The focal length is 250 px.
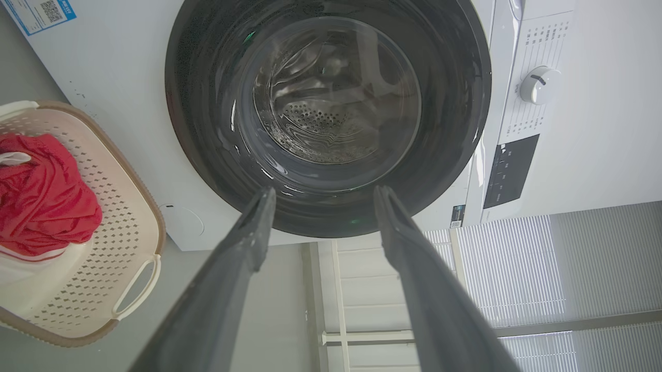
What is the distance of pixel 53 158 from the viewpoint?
353 mm

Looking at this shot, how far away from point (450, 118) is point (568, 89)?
230mm

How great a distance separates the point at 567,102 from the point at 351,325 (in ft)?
6.42

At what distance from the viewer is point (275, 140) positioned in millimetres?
508

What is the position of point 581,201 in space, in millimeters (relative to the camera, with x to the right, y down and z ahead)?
(591, 55, 568)

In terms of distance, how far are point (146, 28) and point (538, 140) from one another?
688 millimetres

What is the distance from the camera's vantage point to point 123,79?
0.41m

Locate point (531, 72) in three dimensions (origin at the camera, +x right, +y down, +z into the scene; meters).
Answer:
(0.314, -0.165, 0.380)

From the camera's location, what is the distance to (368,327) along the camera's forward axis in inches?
73.57

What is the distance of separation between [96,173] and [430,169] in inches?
22.48

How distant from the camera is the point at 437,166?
0.43 m

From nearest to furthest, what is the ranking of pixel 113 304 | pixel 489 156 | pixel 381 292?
pixel 113 304 → pixel 489 156 → pixel 381 292

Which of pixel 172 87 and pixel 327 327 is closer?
pixel 172 87

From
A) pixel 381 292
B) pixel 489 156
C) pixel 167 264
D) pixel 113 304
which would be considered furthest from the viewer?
pixel 381 292

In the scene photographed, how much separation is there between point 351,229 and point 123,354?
0.55 metres

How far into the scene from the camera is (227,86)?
0.41 m

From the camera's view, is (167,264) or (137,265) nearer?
(137,265)

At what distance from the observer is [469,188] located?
0.50m

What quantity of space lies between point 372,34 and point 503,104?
24.4 centimetres

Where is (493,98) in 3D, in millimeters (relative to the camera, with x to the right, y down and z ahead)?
(262, -128, 400)

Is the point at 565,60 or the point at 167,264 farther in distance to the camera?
the point at 167,264

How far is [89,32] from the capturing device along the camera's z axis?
37.1 centimetres

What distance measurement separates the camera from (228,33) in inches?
13.77
